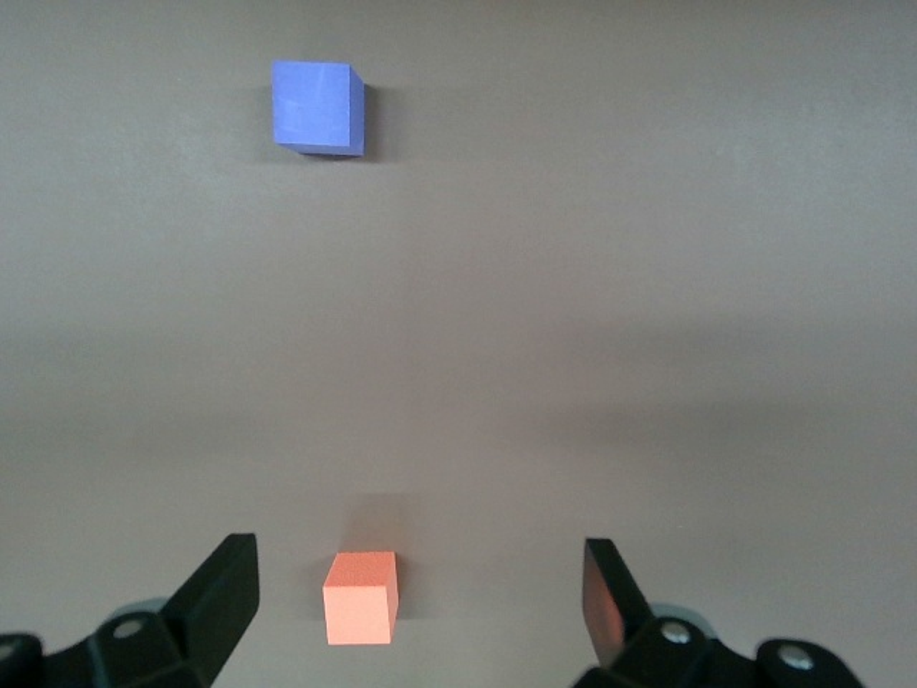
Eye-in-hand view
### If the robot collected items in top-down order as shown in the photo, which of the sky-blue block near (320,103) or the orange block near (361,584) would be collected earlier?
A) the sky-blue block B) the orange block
A

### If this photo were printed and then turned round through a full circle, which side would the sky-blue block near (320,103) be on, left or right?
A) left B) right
A

